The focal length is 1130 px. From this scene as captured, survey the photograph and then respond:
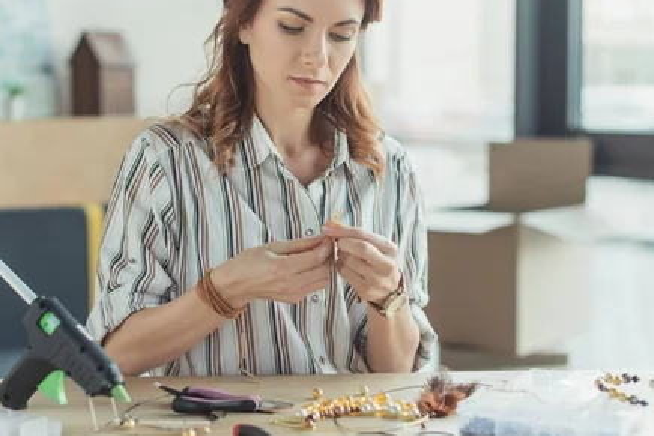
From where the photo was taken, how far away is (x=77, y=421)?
4.60 ft

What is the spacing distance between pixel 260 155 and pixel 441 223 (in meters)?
1.20

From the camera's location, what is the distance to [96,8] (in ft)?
12.2

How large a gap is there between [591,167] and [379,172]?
4.31 feet

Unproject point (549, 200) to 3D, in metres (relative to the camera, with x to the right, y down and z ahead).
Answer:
(0.59, -0.05, 3.01)

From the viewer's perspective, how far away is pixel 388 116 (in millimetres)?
3958

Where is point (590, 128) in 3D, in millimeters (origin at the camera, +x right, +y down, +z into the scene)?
(738, -251, 3191)

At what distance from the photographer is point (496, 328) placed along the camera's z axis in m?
2.85

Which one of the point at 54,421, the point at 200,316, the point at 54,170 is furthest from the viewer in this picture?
the point at 54,170

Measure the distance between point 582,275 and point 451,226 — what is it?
1.19ft

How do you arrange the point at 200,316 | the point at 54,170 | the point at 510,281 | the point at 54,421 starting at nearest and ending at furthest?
the point at 54,421 < the point at 200,316 < the point at 510,281 < the point at 54,170

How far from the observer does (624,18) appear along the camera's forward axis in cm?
307

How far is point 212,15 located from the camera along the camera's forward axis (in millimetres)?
3975

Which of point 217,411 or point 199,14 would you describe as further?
point 199,14

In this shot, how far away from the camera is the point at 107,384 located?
1.31 m

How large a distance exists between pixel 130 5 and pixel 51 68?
367 mm

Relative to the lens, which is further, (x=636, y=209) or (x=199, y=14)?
(x=199, y=14)

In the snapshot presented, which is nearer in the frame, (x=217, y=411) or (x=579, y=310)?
(x=217, y=411)

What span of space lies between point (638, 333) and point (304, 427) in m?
1.99

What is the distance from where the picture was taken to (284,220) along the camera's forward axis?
73.6 inches

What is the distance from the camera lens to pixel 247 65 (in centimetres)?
194

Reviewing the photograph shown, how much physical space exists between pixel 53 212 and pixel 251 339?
5.26 feet

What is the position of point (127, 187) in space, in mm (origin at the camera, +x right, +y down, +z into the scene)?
(-324, -50, 1824)
